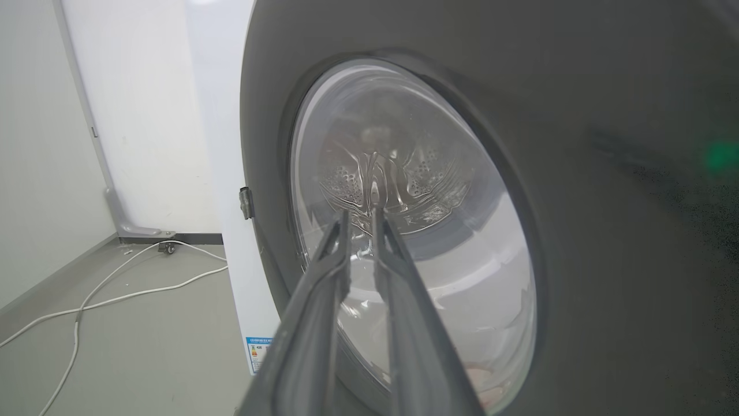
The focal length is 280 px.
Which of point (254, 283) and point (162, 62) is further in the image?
point (162, 62)

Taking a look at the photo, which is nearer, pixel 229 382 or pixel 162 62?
pixel 229 382

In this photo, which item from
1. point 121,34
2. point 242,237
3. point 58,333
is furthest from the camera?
point 121,34

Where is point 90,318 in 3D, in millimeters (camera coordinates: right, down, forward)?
(-793, 345, 770)

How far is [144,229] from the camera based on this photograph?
109.3 cm

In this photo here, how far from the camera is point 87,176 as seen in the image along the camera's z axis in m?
0.94

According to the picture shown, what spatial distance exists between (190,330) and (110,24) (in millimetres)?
953

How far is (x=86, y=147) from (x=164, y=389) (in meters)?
0.85

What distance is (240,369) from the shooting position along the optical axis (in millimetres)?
649

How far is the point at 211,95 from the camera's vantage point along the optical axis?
38.4cm

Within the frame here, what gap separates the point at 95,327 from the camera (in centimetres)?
74.2

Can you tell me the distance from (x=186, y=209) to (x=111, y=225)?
282mm

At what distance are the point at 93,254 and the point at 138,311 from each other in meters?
0.47

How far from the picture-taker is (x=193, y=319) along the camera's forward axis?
0.79 meters

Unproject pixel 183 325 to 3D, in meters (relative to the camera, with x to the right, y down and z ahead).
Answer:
(-0.511, 0.351, 0.766)

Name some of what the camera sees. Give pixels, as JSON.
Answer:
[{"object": "door", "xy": [607, 173]}]

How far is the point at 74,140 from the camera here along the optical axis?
0.88 meters

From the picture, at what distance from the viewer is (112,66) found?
881mm
